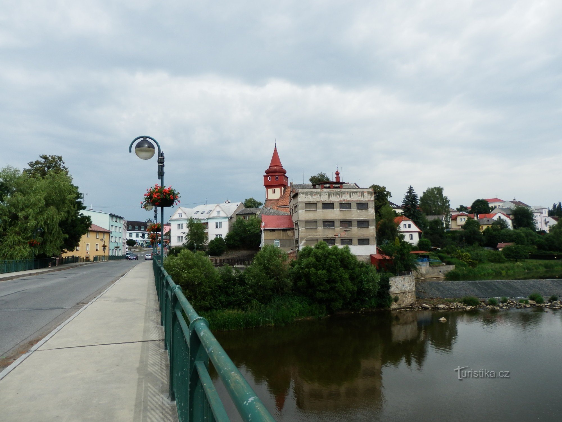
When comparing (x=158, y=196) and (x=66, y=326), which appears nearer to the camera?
(x=66, y=326)

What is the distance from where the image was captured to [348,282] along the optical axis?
31.7 metres

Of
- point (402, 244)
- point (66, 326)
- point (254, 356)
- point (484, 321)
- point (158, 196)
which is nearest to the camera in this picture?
point (66, 326)

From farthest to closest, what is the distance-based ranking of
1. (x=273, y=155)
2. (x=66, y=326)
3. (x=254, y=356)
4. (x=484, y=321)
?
(x=273, y=155) > (x=484, y=321) > (x=254, y=356) > (x=66, y=326)

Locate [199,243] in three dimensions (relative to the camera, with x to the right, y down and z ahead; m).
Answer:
(-13.07, 5.15, 56.84)

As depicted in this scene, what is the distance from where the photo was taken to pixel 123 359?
5109mm

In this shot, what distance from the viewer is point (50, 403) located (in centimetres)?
368

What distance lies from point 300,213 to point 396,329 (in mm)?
19494

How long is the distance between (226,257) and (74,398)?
163ft

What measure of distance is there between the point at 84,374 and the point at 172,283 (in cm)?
156

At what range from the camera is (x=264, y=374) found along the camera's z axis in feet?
61.8

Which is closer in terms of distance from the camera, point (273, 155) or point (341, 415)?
point (341, 415)

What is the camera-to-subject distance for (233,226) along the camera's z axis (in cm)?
5719

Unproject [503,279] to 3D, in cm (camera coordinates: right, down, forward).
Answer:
(3003, 922, 4781)

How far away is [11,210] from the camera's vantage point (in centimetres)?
3148

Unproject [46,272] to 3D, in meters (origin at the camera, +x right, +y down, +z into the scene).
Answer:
(-18.04, 4.72, 27.28)

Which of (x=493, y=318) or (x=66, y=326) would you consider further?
(x=493, y=318)

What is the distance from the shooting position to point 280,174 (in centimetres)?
7369

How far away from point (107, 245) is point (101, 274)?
4658cm

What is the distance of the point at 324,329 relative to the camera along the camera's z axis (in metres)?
27.6

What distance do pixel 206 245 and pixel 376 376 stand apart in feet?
143

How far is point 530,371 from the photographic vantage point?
19484 millimetres

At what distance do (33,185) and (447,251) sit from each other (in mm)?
57899
